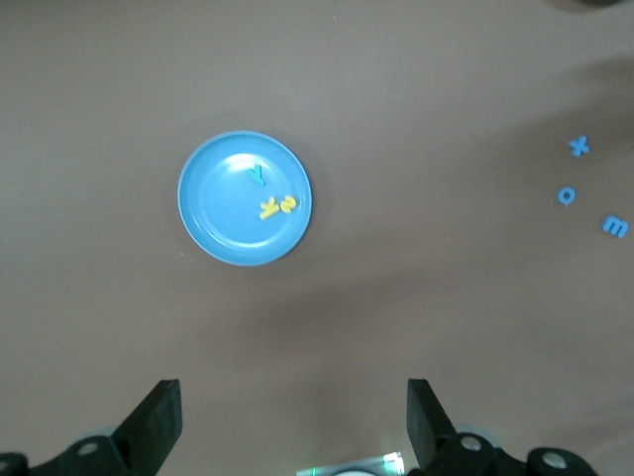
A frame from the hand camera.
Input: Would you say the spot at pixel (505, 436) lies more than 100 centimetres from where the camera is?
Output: No.
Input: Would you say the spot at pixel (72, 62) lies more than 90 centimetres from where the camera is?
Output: No.
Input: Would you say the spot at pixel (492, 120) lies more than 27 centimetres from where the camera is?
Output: Yes.
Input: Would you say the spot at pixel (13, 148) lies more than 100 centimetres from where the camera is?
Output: No.
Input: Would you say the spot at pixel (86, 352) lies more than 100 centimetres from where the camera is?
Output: No.
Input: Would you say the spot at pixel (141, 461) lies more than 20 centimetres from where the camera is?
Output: No.
